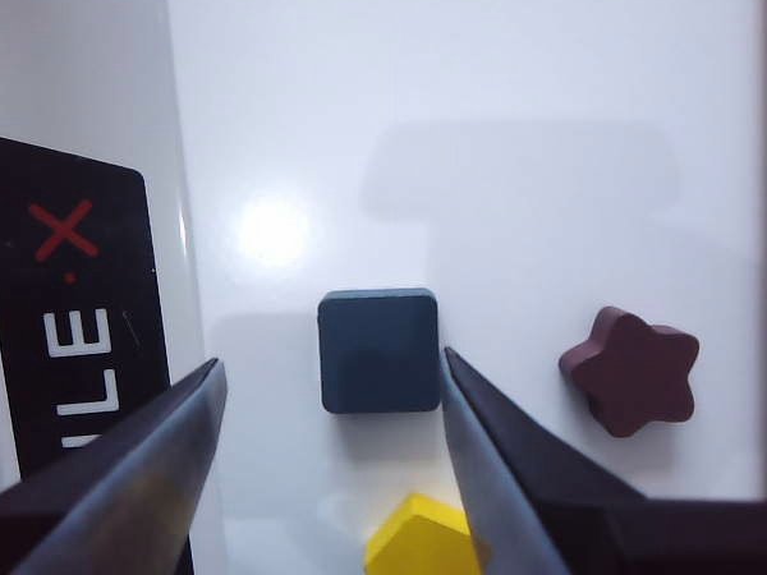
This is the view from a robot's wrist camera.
Query: To slide the navy-grey cube at (376, 332) away from the brown star block at (632, 364), which way do I push it, right or left, from the camera's view?
Result: left
Query: Which side of the brown star block at (632, 364), left or right in the camera view, faces away from the navy-grey cube at (376, 332)?
Result: right
